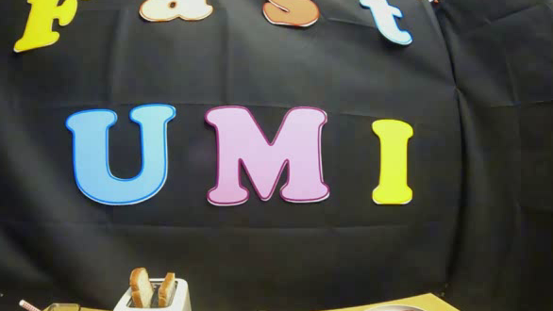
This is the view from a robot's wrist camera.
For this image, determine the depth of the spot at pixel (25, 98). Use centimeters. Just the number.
66.5
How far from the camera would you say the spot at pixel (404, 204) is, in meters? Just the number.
0.969
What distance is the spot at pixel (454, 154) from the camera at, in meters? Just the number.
1.075
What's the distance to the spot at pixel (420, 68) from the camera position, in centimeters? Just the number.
108.3
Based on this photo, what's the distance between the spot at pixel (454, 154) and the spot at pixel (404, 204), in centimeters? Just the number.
35.2
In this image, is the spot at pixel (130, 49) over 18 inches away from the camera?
Yes.
